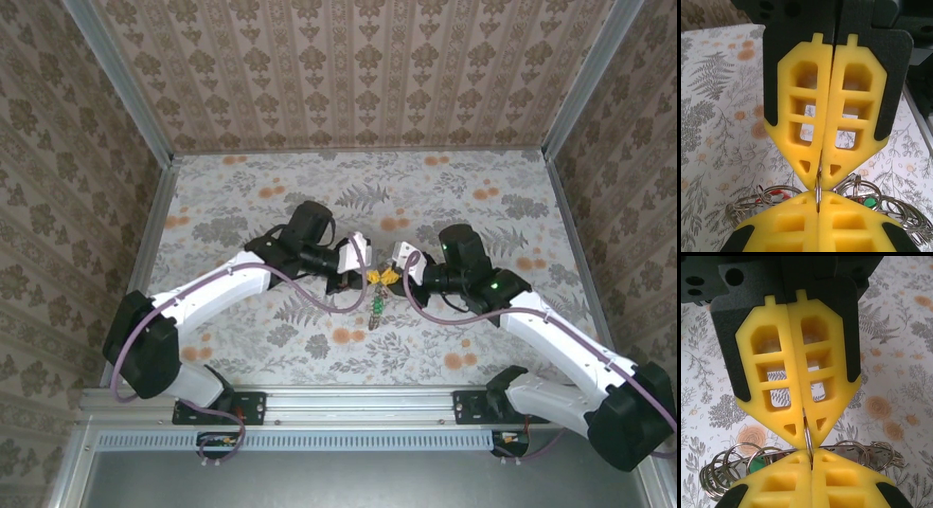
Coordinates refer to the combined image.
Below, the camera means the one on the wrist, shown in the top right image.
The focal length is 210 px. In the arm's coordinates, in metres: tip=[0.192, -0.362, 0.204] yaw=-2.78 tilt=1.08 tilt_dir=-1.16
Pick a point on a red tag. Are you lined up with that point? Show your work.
Red tag: at (777, 195)
Spot straight below the gripper: (832, 244)
Offset right in the image ≈ -0.072 m
Offset up in the image ≈ 0.060 m
Image right, in the arm's axes = (cos(yaw), sin(yaw)) = (cos(-2.78), sin(-2.78)) = (-0.935, -0.354)
Image up, in the arm's axes = (-sin(yaw), cos(yaw)) = (0.354, -0.935)
Move = offset right × image right + offset up × image up = -0.072 × (-0.935, -0.354) + 0.060 × (0.354, -0.935) = (0.089, -0.031) m
Target = tip + move = (0.192, -0.362) + (0.089, -0.031) = (0.281, -0.393) m
Distance to move = √(0.089² + (-0.031)²) = 0.094 m
Lined up (within 0.02 m)? 0.094 ≥ 0.02, so no
